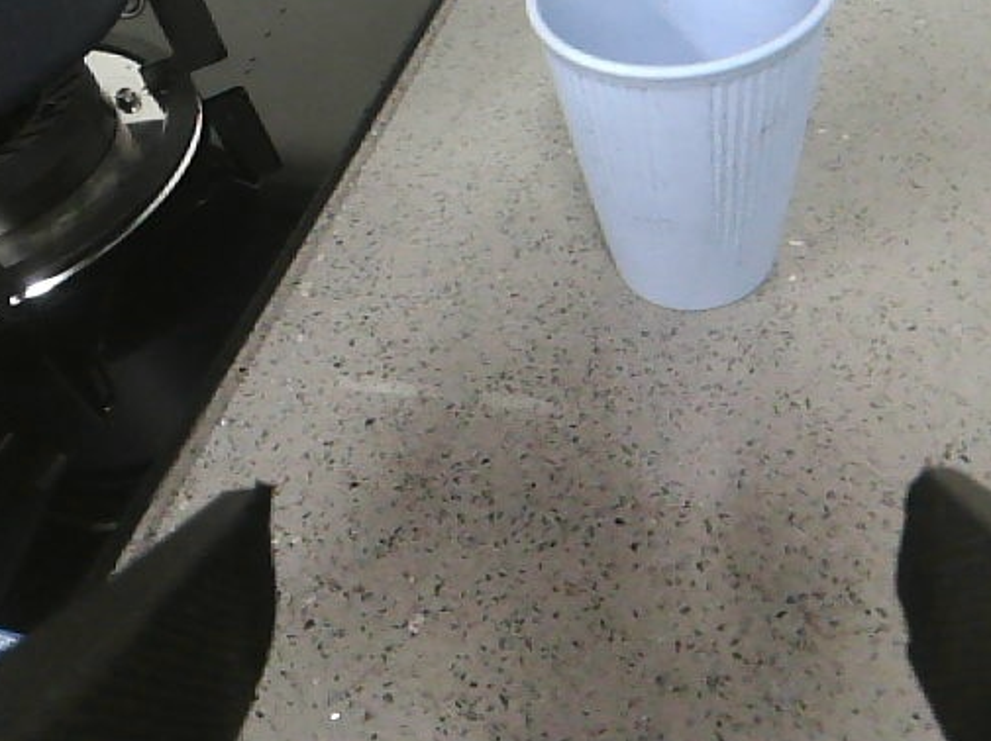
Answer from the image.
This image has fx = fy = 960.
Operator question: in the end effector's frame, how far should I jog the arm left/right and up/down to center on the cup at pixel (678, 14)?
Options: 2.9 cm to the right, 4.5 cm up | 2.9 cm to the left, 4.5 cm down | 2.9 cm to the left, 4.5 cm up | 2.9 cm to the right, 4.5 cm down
2.9 cm to the right, 4.5 cm up
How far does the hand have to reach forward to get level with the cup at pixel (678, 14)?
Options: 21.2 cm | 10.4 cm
21.2 cm
